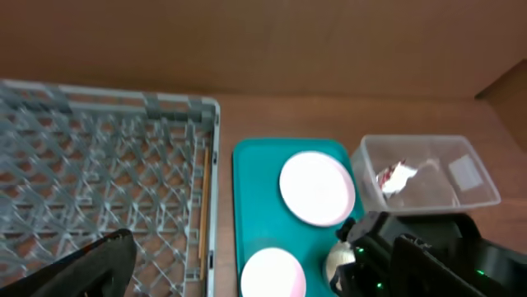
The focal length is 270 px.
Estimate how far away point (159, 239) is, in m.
0.51
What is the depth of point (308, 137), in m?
0.73
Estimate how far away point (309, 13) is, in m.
0.57
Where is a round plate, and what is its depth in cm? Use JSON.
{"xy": [317, 188], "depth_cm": 64.0}
